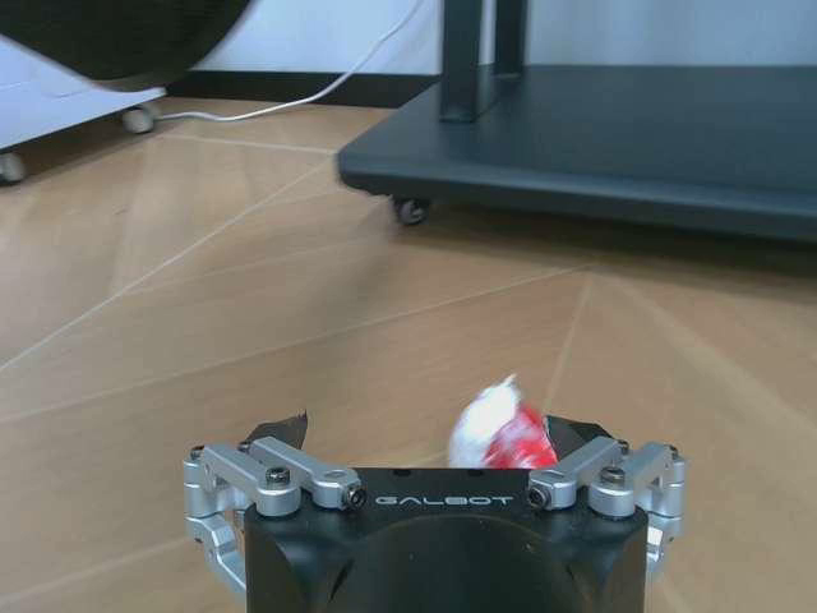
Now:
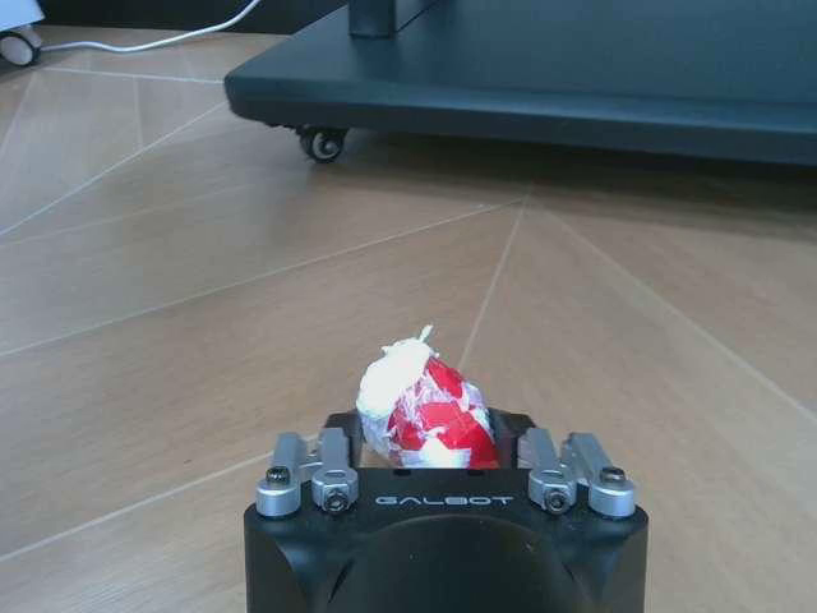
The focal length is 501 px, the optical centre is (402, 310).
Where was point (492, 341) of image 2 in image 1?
[568, 389]
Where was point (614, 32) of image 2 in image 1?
[674, 118]
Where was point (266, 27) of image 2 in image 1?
[348, 100]
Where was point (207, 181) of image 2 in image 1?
[308, 239]
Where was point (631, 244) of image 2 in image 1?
[693, 308]
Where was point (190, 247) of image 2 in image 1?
[299, 295]
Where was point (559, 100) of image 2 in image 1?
[627, 181]
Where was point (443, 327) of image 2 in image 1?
[524, 375]
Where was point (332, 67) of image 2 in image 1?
[424, 146]
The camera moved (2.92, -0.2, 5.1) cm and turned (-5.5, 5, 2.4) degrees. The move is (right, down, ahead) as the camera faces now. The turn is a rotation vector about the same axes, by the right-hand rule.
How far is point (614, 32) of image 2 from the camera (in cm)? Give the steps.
In image 1: (674, 118)
Lens distortion: small
Without the rotation = (674, 118) rotated by (5.5, -5, -2.4) degrees = (621, 60)
Disparity in y = 60 − 32 = 28 px
Pixels from centre = 60 − 310 = -250 px
Depth = (focal length × move down − pixels from centre × move ahead) ÷ disparity = (501 × (-0.2) − (-250) × 5.1) ÷ 28 = (-100.2 − (-1275)) ÷ 28 = 1174.8 ÷ 28 = 42.0 cm
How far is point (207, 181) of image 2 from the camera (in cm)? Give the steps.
In image 1: (308, 239)
Lens distortion: small
Without the rotation = (308, 239) rotated by (5.5, -5, -2.4) degrees = (256, 192)
Disparity in x = 256 − 207 = 49 px
Pixels from centre = 256 − 402 = -146 px
Depth = (focal length × move right − pixels from centre × move ahead) ÷ disparity = (501 × 2.92 − (-146) × 5.1) ÷ 49 = (1462.92 − (-744.6)) ÷ 49 = 2207.52 ÷ 49 = 45.1 cm
